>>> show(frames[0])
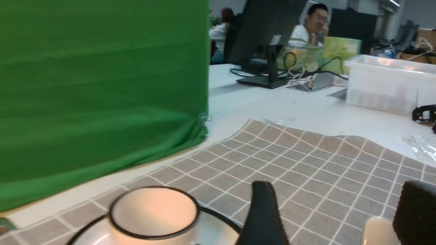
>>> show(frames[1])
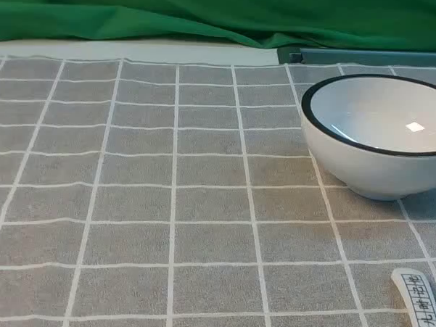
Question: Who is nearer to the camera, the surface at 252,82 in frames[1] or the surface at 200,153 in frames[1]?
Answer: surface at 200,153 in frames[1]

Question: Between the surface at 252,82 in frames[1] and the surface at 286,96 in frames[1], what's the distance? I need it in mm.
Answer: 37

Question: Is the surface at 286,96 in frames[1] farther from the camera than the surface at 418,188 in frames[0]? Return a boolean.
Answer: True

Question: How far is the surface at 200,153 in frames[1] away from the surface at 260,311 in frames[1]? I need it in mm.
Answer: 161

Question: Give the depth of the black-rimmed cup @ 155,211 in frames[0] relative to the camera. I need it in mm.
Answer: 279

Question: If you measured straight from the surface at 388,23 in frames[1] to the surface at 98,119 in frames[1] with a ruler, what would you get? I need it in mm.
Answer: 305

